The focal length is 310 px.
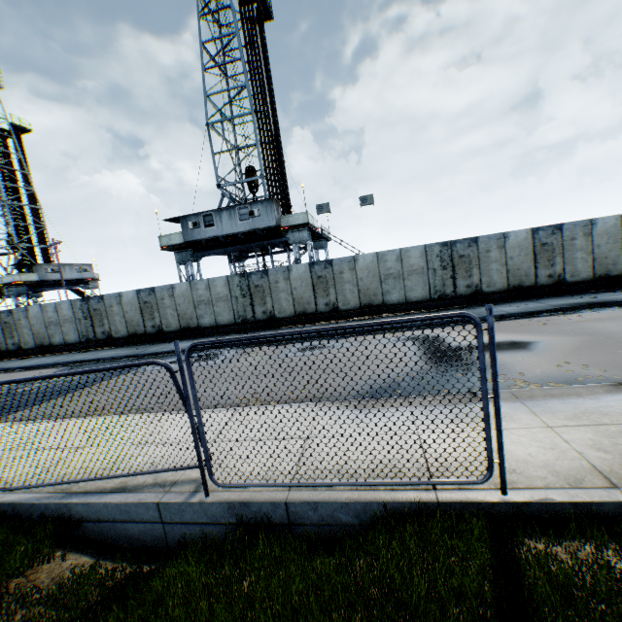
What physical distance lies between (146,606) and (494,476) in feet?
13.3

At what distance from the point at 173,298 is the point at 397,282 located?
43.1 ft

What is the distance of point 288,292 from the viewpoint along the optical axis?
57.6 feet

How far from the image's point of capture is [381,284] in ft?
54.4

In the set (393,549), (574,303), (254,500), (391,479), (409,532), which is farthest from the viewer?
(574,303)

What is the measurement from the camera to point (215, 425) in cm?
652

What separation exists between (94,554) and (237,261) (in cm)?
3015

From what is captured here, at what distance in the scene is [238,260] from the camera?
3272 centimetres

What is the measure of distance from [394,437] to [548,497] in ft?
6.77

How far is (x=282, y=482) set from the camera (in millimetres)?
4082

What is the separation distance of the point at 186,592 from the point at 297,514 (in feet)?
4.59

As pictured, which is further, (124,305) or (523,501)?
(124,305)

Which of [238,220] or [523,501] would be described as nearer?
[523,501]

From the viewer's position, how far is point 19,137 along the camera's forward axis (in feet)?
124

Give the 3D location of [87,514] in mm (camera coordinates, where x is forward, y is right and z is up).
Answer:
(4621, -3314, -3025)

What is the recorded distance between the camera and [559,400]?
5.45 m

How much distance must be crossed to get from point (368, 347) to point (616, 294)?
11.3 m

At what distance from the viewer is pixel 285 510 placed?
401 centimetres

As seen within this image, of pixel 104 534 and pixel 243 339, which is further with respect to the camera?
pixel 104 534

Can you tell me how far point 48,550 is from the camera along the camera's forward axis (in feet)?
12.7

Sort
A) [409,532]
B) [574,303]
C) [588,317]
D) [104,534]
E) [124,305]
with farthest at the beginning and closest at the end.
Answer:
[124,305] > [574,303] > [588,317] > [104,534] > [409,532]

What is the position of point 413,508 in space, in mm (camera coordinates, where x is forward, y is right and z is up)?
(3695, 1218, -2350)

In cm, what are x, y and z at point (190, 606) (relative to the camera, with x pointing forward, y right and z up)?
(292, -113, -277)
